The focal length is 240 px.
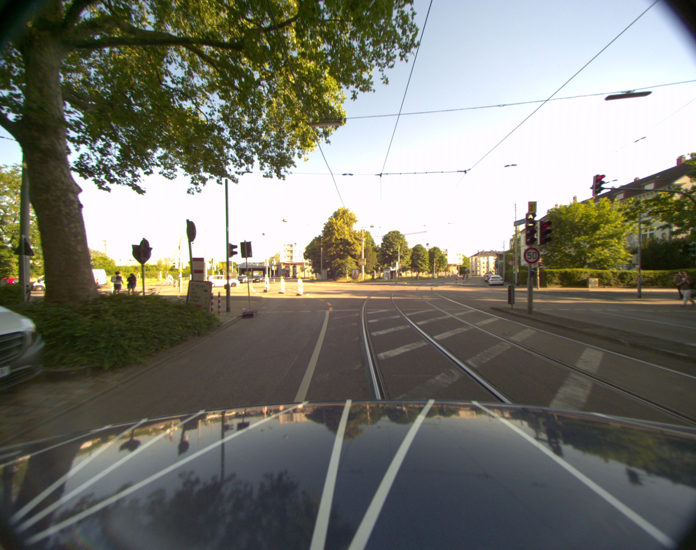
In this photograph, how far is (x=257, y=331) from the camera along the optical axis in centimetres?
748

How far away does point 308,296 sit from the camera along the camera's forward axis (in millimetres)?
17935

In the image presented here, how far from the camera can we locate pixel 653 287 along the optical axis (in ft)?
80.7

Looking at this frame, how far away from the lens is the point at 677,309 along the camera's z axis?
439 inches

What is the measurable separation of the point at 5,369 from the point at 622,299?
79.7 ft

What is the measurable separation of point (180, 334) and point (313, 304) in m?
8.24

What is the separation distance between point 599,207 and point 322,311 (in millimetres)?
34759

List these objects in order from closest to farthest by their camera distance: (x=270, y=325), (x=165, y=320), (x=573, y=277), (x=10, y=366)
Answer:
(x=10, y=366), (x=165, y=320), (x=270, y=325), (x=573, y=277)

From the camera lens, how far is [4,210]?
101 feet

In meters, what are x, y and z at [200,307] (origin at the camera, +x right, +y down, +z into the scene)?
(-4.26, 0.85, 7.01)

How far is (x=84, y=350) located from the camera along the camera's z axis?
4090 millimetres

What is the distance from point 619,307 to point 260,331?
15.7 metres

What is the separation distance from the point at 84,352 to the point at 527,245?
263 ft

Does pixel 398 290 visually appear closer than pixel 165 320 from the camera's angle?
No

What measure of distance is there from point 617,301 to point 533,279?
50.3ft

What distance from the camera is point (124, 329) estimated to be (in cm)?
466

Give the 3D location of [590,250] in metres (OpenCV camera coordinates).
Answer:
(26.25, -2.94, 26.59)

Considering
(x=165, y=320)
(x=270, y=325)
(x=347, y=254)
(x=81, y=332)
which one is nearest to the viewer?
(x=81, y=332)

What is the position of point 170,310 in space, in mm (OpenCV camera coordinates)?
(-4725, 868, 6454)

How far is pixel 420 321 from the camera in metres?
8.19

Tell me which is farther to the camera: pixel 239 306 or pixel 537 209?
pixel 239 306

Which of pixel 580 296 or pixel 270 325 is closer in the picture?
pixel 270 325

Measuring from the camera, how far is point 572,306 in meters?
11.9
